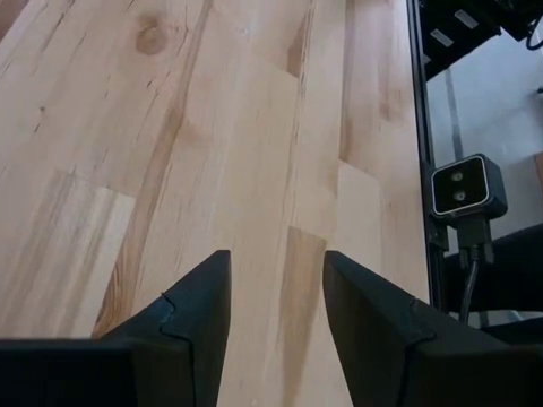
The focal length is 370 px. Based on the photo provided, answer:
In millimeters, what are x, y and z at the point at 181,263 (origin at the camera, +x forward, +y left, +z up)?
(192, 48, -32)

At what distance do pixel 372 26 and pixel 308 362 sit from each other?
34.0 cm

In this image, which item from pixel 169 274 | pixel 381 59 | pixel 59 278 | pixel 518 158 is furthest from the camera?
pixel 518 158

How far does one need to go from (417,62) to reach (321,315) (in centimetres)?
32.3

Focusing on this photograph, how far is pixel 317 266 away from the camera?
241mm

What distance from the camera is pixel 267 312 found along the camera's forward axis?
0.21m

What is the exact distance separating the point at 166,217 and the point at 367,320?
0.467 feet

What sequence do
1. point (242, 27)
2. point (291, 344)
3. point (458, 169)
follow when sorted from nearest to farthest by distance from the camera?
point (291, 344)
point (242, 27)
point (458, 169)

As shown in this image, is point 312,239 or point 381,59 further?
point 381,59

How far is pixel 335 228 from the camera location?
261 millimetres

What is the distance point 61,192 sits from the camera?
171mm

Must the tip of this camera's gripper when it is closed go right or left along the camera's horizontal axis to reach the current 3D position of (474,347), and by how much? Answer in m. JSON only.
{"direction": "right", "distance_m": 0.028}

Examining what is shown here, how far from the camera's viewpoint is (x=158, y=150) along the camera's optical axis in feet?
0.68

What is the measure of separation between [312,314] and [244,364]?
0.180 ft

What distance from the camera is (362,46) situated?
365 mm

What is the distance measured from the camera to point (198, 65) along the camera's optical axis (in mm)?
245

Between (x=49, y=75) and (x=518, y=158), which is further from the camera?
(x=518, y=158)

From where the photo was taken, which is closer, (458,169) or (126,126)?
(126,126)

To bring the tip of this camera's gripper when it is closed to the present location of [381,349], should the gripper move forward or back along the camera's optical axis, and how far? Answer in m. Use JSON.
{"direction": "back", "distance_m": 0.038}

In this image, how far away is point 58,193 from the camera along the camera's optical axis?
0.557ft

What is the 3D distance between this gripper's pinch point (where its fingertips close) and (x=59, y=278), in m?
0.11

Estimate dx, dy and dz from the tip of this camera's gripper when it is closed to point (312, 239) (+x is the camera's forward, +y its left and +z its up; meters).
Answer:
(0.137, -0.024, -0.004)

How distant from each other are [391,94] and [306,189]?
0.17 m

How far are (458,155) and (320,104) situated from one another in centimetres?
255.3

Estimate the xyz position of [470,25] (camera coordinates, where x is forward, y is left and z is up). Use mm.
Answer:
(631, -331, 298)

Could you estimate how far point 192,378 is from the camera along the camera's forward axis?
0.06m

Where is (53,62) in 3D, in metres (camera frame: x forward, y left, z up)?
(0.190, 0.118, 0.076)
